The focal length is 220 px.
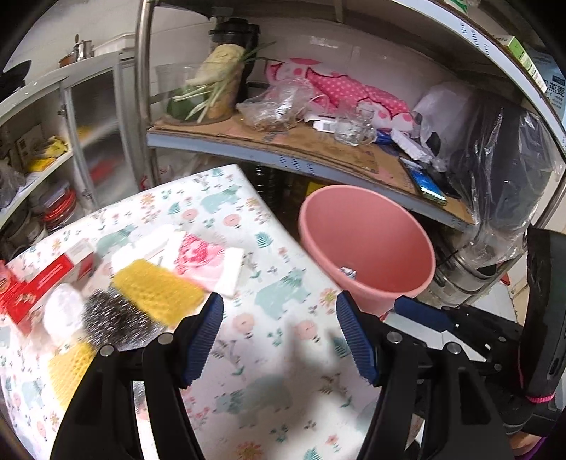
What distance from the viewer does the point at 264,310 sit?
0.697ft

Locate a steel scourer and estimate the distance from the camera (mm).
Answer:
(113, 318), 125 mm

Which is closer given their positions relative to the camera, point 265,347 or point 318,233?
point 265,347

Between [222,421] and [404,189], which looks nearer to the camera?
[222,421]

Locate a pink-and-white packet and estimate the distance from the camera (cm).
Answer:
(209, 262), 21.3 cm

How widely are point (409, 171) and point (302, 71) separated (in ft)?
1.41

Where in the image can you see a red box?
[46, 280]

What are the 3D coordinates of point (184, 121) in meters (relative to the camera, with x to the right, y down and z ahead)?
(-0.221, -0.269, 0.408)

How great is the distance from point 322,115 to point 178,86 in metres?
0.36

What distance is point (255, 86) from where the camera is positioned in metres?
0.59

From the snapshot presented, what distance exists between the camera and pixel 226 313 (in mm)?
204

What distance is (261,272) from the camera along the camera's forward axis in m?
0.24

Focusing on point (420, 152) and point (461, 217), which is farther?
point (420, 152)

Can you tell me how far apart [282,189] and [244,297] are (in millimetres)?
613

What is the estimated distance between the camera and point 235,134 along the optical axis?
0.40m

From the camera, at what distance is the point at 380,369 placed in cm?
6.2

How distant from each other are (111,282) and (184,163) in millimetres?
461

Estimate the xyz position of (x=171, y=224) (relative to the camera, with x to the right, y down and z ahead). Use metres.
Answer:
(-0.137, -0.019, 0.245)

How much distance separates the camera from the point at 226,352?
0.18 m

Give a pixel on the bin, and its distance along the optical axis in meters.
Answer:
(368, 241), 0.428 meters

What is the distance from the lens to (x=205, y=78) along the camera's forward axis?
35.7 centimetres
